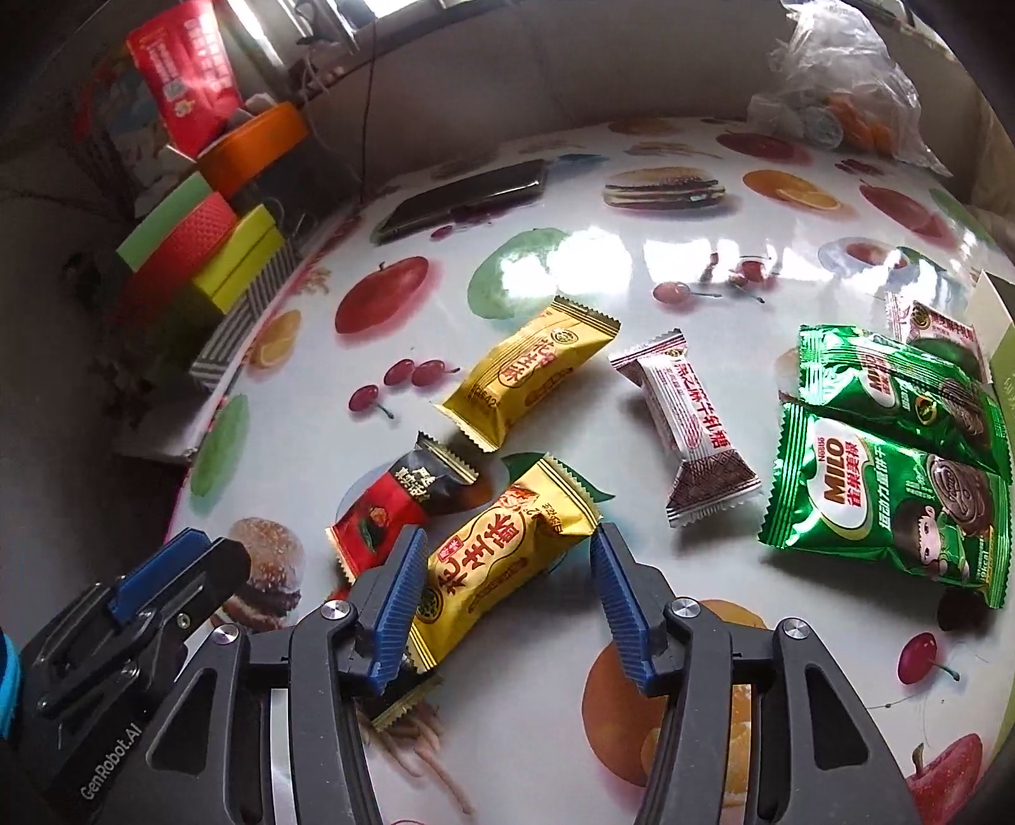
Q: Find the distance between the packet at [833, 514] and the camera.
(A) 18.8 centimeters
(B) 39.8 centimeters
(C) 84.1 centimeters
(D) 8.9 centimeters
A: D
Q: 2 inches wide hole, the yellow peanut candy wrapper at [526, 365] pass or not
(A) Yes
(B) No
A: A
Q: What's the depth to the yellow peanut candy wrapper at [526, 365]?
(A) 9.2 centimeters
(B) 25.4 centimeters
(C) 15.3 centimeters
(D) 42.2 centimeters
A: C
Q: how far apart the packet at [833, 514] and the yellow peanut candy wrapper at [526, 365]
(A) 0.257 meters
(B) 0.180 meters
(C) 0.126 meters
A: C
